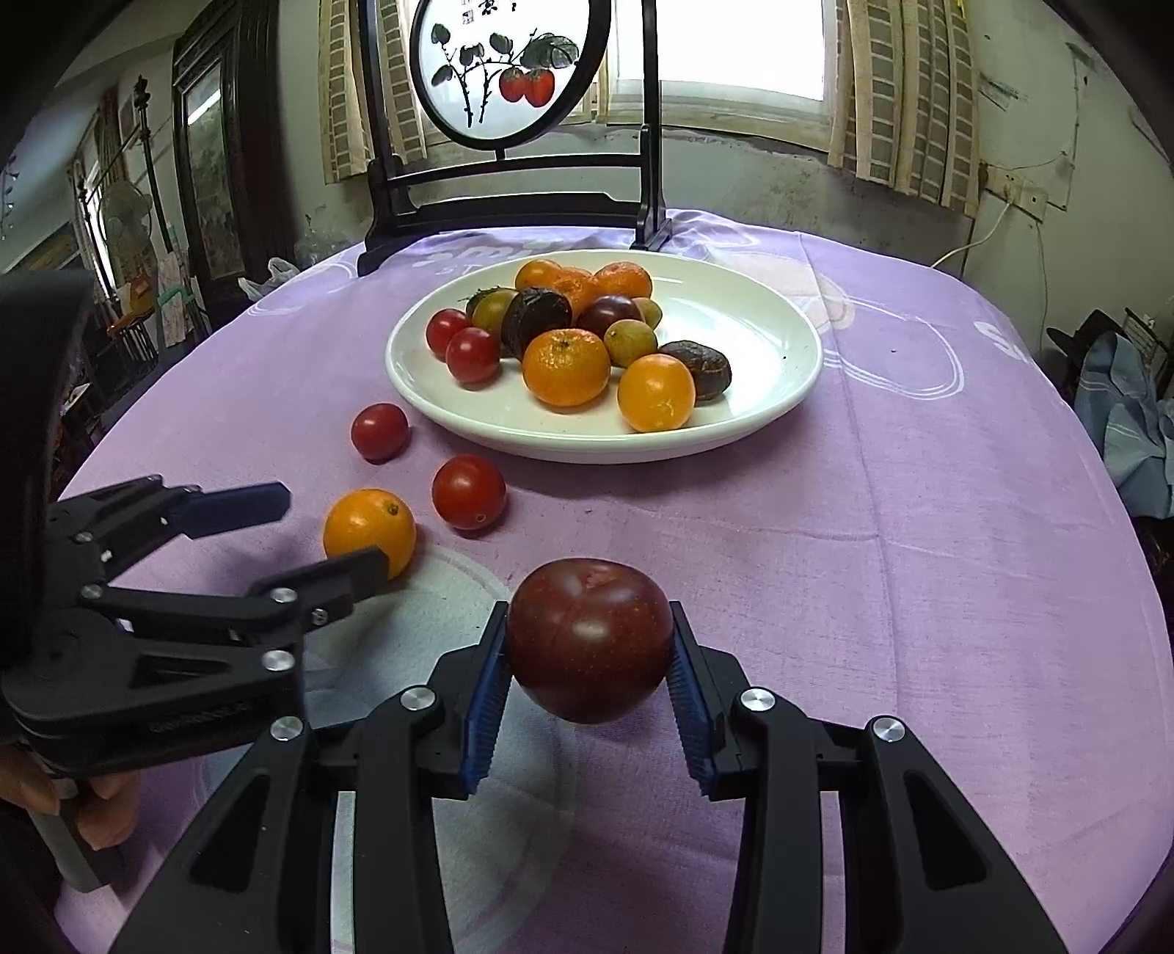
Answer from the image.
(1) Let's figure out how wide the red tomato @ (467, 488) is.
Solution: The red tomato @ (467, 488): about 3.0 cm.
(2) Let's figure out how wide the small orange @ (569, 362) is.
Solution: The small orange @ (569, 362): about 4.3 cm.
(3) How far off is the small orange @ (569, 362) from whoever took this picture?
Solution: The depth is 20.6 cm.
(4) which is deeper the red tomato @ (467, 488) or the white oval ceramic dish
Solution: The white oval ceramic dish sits farther back.
